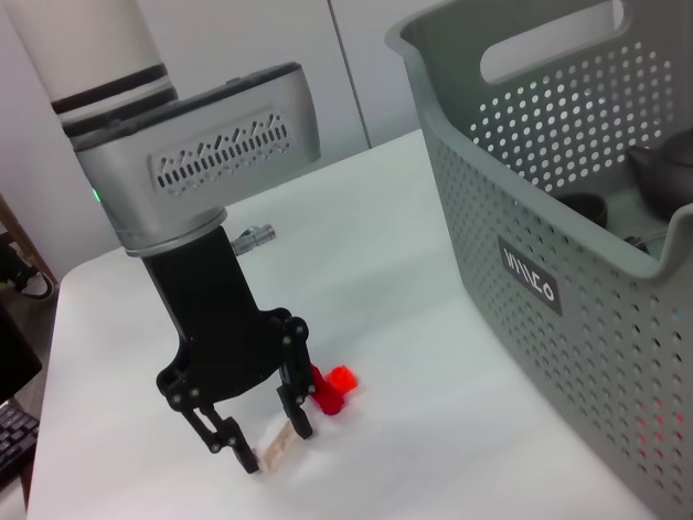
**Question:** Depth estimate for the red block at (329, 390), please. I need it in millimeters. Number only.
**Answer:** 431

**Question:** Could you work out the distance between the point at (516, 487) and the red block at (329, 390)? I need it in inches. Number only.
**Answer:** 5.3

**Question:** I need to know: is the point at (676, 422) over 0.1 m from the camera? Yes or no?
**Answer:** Yes.

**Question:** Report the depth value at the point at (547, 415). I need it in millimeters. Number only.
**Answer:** 379

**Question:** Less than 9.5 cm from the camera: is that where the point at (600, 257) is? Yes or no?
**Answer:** No.

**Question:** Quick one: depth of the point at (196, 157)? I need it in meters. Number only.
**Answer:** 0.295

